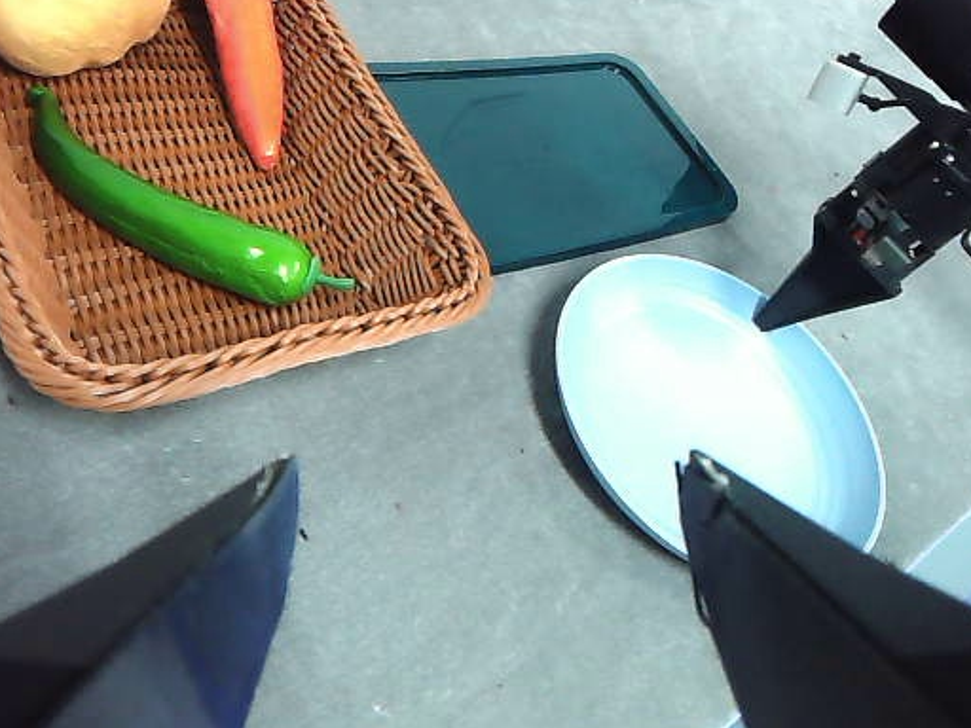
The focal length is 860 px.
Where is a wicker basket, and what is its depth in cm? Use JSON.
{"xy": [251, 361], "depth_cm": 31.2}
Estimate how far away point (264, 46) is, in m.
0.435
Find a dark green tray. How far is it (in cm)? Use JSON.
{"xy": [554, 154], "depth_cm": 56.2}
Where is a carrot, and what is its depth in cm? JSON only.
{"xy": [241, 12], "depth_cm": 43.4}
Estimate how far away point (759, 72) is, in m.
0.752
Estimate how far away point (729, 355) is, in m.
0.515
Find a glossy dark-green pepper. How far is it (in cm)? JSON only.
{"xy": [173, 224], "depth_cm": 36.0}
